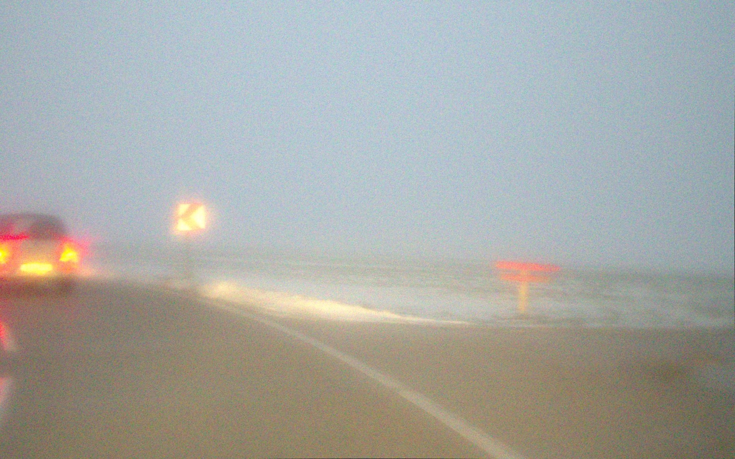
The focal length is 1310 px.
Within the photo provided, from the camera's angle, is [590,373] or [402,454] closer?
[402,454]

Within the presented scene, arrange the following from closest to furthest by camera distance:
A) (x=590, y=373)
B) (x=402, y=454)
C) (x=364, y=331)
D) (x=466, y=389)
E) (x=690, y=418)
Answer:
(x=402, y=454) < (x=690, y=418) < (x=466, y=389) < (x=590, y=373) < (x=364, y=331)

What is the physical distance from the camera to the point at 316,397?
11.1m

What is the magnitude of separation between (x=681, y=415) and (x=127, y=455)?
14.1ft

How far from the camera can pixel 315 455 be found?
847cm

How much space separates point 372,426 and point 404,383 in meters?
2.26

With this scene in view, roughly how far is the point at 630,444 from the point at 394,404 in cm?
232

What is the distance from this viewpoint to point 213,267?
2497 cm

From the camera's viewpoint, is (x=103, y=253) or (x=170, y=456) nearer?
(x=170, y=456)

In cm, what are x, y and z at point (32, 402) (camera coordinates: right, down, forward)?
(-272, 144, 1071)

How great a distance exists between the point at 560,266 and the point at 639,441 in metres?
13.5

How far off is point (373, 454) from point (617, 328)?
39.3ft

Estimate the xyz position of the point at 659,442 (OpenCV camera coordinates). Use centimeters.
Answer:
(198, 145, 880)

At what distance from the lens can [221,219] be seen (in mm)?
24979

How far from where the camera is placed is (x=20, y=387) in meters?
11.7

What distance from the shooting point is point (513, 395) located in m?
11.1

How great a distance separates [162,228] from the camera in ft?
82.2

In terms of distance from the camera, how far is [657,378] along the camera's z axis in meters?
12.2

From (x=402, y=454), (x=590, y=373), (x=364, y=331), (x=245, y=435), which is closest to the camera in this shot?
(x=402, y=454)

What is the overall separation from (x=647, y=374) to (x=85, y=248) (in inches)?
461

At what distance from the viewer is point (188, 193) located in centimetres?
2498

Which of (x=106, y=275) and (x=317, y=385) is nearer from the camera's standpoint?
(x=317, y=385)

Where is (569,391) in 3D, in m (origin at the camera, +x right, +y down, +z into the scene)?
(1.72, 1.39, 11.03)
